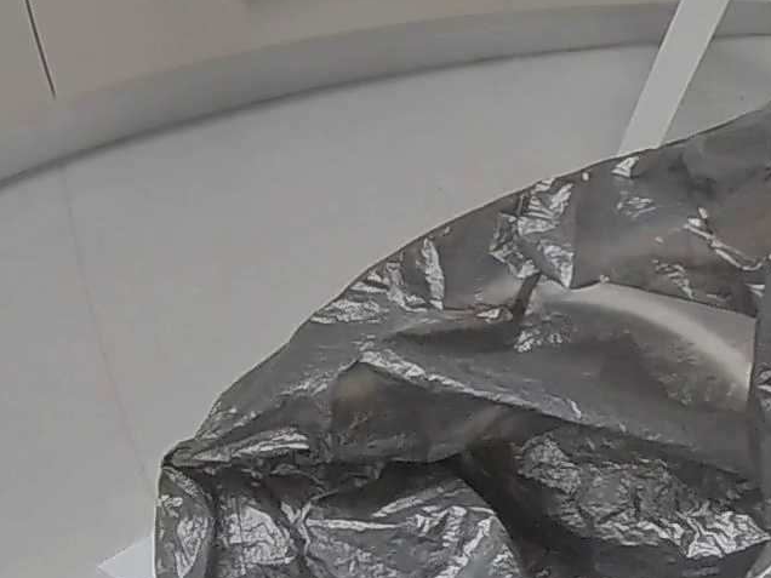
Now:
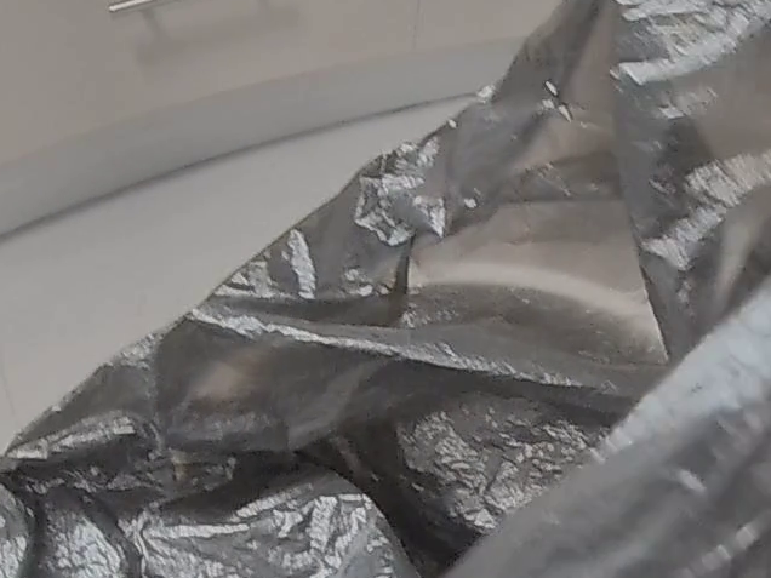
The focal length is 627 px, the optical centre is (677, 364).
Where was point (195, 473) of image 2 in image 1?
[348, 472]
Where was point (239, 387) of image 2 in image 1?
[395, 415]
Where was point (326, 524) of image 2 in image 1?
[457, 529]
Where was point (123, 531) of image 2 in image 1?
[287, 516]
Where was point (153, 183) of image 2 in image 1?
[241, 113]
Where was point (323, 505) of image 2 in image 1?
[455, 514]
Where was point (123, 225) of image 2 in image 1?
[210, 153]
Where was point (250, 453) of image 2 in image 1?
[396, 463]
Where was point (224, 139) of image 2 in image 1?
[314, 77]
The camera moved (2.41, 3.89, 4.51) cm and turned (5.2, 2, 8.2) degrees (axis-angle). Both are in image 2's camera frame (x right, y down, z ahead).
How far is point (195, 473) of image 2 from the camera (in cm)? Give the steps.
In image 1: (348, 472)
Lens distortion: too large to triangulate
Depth ≈ 14.3 cm
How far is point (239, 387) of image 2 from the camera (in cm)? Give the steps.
In image 1: (395, 415)
Lens distortion: too large to triangulate
Depth ≈ 14.1 cm
